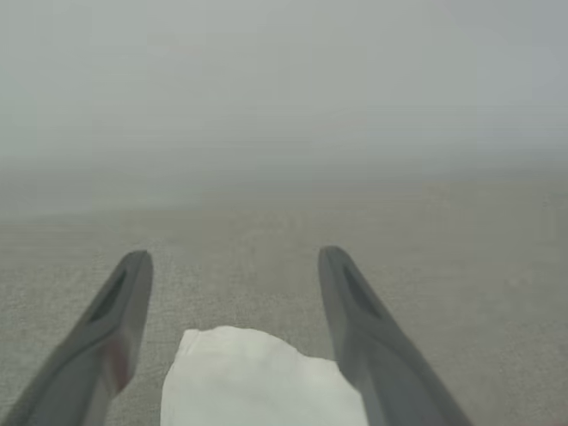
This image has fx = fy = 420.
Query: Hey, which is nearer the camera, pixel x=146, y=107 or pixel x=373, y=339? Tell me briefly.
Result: Measured from the camera, the closer of pixel x=146, y=107 and pixel x=373, y=339 is pixel x=373, y=339.
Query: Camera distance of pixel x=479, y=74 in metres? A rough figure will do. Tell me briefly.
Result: Pixel x=479, y=74 has a depth from the camera of 0.48 m.
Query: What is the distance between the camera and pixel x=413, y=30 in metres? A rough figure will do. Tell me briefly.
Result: The z-distance from the camera to pixel x=413, y=30 is 0.42 m.
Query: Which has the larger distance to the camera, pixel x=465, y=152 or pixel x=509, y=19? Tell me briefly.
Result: Comparing pixel x=465, y=152 with pixel x=509, y=19, the object at greater depth is pixel x=465, y=152.
